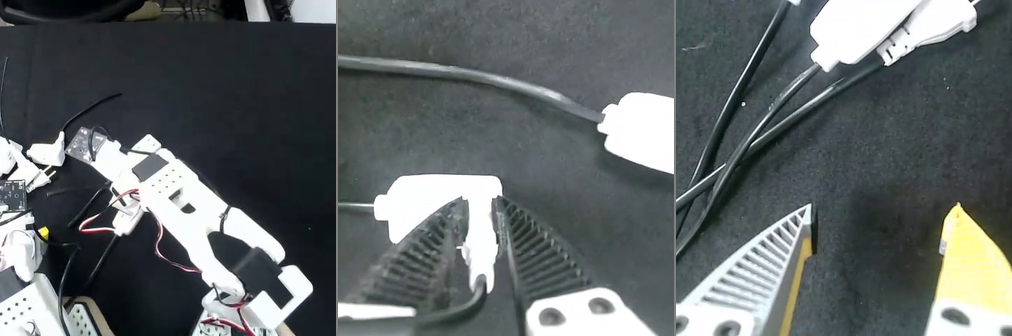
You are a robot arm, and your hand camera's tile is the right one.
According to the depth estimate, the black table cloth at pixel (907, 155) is 5.5 inches from the camera.
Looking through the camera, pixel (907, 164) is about 5.5 inches away.
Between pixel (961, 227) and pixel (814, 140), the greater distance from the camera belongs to pixel (814, 140).
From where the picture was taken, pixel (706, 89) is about 6.6 inches away.
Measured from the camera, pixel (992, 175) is 5.2 inches away.
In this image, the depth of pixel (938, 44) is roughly 5.6 inches.
